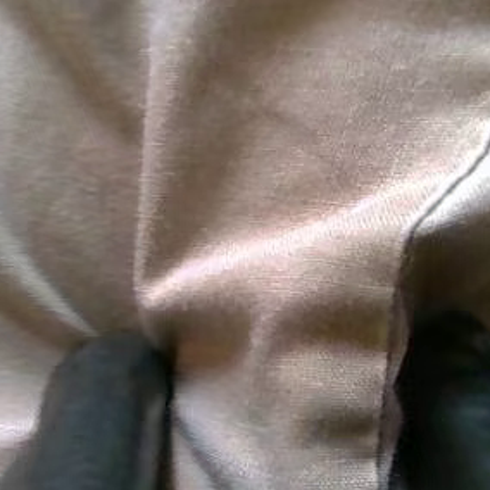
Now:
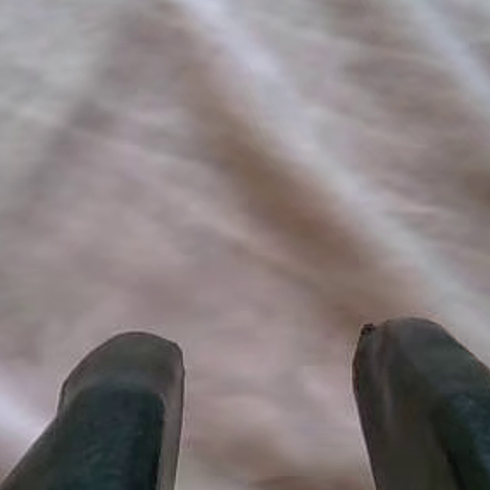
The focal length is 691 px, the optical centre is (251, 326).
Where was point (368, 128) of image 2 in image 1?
out of view
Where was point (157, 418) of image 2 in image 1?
on the gripper
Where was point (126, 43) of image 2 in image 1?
out of view
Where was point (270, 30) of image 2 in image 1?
out of view
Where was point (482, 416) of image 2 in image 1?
on the gripper
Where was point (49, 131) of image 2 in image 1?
out of view
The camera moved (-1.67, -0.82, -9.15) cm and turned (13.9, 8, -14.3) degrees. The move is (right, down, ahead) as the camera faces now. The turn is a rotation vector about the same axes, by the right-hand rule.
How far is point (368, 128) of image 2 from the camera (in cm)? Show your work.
In image 1: out of view, so can't triangulate
Estimated depth ≈ 18.0 cm
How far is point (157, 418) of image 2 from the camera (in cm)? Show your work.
In image 1: it moves with the camera, so can't triangulate
Estimated depth ≈ 7.1 cm
